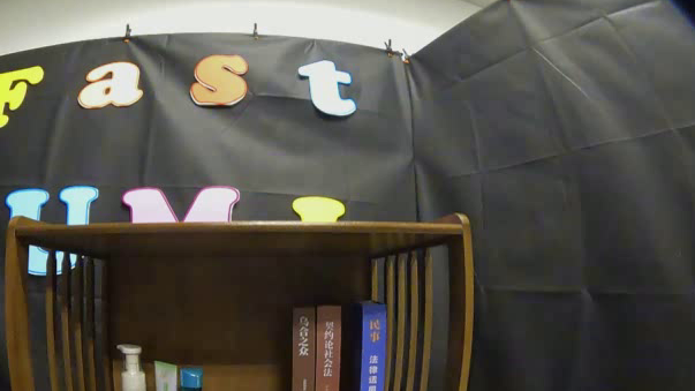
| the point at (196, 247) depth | 0.50 metres |
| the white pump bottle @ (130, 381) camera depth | 0.46 metres |
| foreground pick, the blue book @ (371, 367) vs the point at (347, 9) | the blue book @ (371, 367) |
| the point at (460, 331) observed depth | 0.41 metres |
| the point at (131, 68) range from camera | 1.14 metres |
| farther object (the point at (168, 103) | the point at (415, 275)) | the point at (168, 103) |
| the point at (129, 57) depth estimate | 1.15 metres |
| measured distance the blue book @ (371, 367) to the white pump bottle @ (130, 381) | 0.39 metres |
